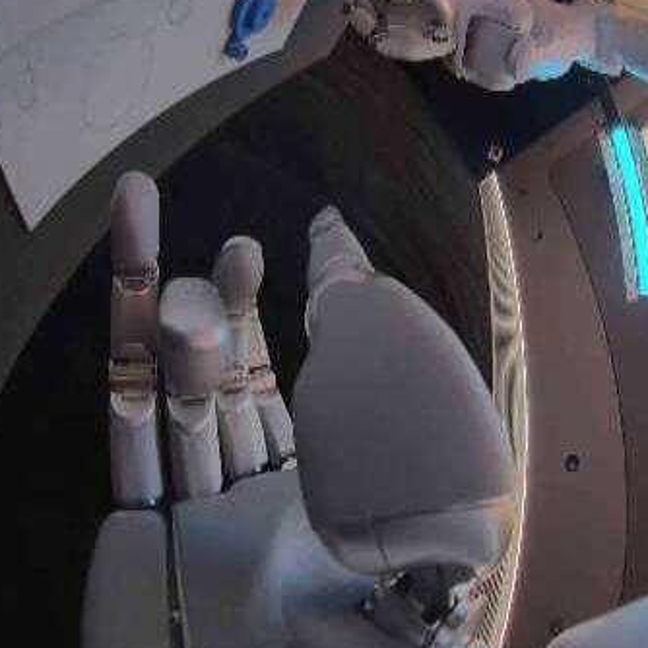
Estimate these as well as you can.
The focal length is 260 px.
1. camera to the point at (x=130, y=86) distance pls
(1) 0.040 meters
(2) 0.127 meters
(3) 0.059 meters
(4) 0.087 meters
(2)
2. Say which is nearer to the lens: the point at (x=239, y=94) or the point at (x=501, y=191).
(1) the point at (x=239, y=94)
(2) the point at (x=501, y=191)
(1)
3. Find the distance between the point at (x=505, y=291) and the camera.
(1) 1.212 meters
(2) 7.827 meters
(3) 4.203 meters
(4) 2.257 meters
(4)
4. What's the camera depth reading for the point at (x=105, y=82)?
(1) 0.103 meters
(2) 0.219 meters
(1)
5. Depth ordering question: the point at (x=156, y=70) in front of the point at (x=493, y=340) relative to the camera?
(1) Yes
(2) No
(1)
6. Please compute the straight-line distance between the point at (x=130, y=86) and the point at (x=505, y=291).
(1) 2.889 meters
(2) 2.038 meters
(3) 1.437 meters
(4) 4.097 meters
(1)
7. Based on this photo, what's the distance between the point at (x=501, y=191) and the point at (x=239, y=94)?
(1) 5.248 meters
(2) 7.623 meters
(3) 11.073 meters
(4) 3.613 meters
(4)
